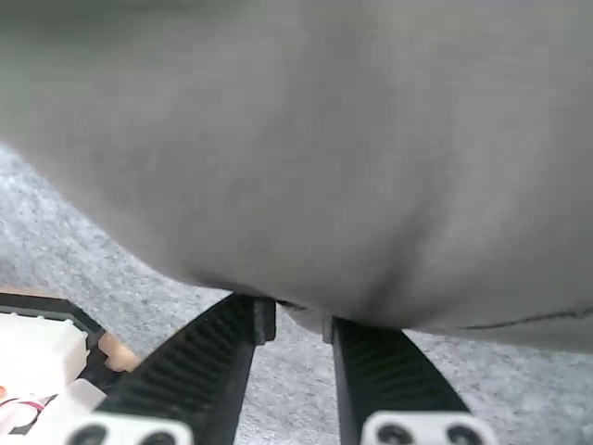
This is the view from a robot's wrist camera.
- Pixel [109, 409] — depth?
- 8.0 centimetres
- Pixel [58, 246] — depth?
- 14.3 centimetres
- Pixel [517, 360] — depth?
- 11.2 centimetres
